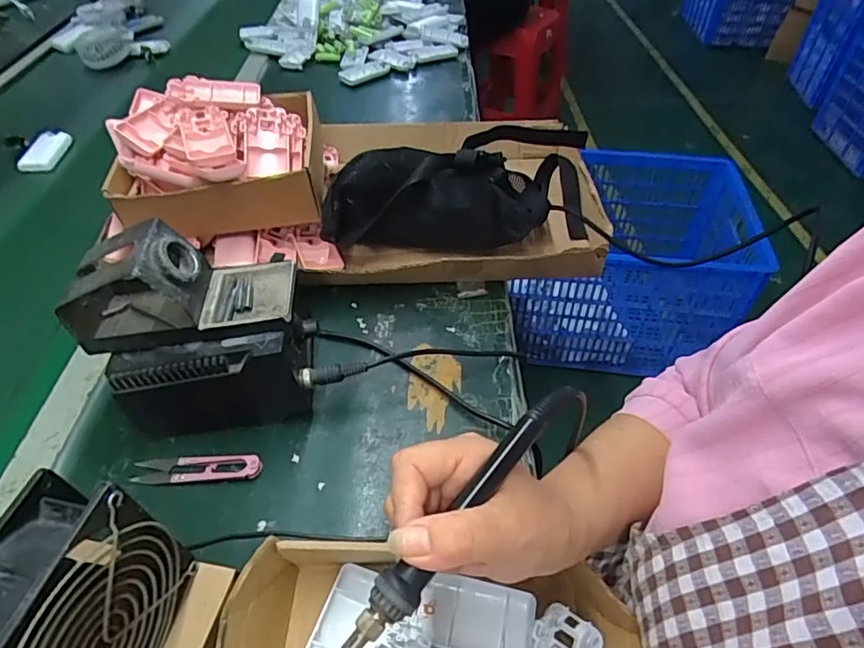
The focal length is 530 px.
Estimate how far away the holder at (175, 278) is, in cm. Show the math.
Edge pixels: (54, 311), (296, 276)
Real span ~ 19.4 cm
Span in the image = sqrt((296 - 54)**2 + (311 - 276)**2) = 245 px
Distance = focal length * real span / span in the image = 530 * 19.4 / 245 = 42.0 cm
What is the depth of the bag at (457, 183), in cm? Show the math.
Edge pixels: (327, 188), (579, 188)
Real span ~ 31.1 cm
Span in the image = 579 - 327 = 252 px
Distance = focal length * real span / span in the image = 530 * 31.1 / 252 = 65.4 cm
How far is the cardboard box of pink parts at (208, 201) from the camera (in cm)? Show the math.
Edge pixels: (101, 190), (323, 153)
Real span ~ 26.0 cm
Span in the image = sqrt((323 - 101)**2 + (190 - 153)**2) = 225 px
Distance = focal length * real span / span in the image = 530 * 26.0 / 225 = 61.2 cm
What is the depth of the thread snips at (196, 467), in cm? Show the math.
Edge pixels: (130, 478), (263, 469)
Real span ~ 11.1 cm
Span in the image = sqrt((263 - 130)**2 + (478 - 469)**2) = 133 px
Distance = focal length * real span / span in the image = 530 * 11.1 / 133 = 44.2 cm
